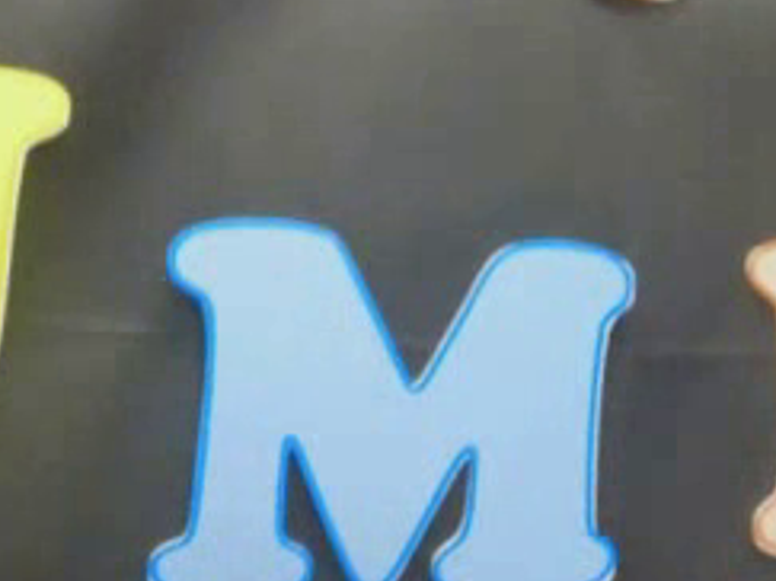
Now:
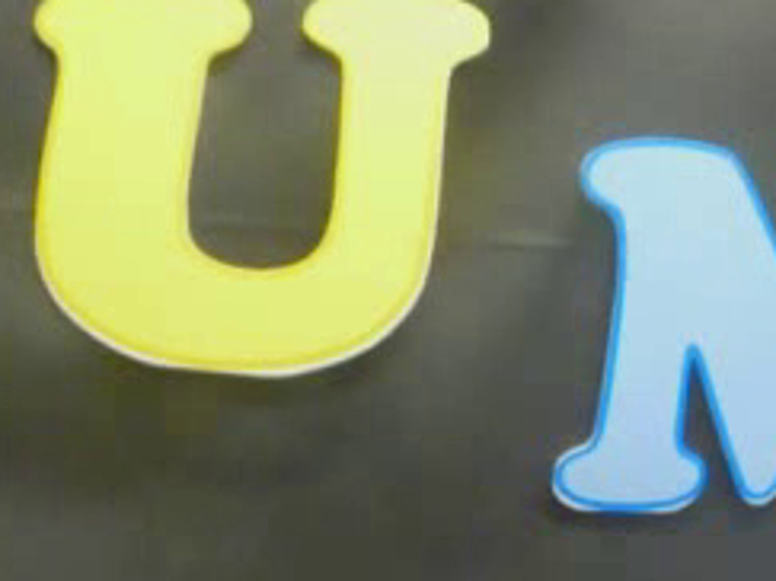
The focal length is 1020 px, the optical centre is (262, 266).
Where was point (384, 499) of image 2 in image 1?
out of view
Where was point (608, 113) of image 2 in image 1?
[204, 191]
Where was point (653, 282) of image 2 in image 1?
[244, 370]
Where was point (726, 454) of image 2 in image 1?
[334, 546]
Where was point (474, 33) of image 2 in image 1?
[54, 111]
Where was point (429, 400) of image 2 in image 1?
[15, 492]
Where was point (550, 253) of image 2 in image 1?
[136, 341]
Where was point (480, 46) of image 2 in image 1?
[60, 124]
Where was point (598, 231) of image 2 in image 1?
[186, 317]
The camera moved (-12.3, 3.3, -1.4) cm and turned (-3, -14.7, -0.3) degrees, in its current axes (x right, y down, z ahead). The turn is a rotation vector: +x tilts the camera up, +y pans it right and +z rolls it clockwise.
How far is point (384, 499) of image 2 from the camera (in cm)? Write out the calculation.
In image 1: out of view, so can't triangulate
Estimated depth ≈ 73.4 cm
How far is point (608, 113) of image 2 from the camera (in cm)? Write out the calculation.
In image 1: (204, 191)
Lens distortion: too large to triangulate
Estimated depth ≈ 75.2 cm
